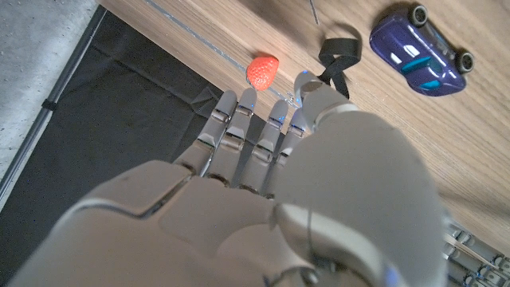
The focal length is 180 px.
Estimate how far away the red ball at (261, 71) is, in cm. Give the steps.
True size ≈ 3.7 cm
Endpoints: (249, 65), (274, 78)
Size in pixels = √((274 - 249)² + (78 - 65)²) = 28 px
Depth = focal length · true size / size in pixels = 180 · 3.7 / 28 = 23.8 cm
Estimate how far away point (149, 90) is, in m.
0.565
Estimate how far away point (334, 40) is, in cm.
14.6
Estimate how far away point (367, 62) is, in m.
0.157
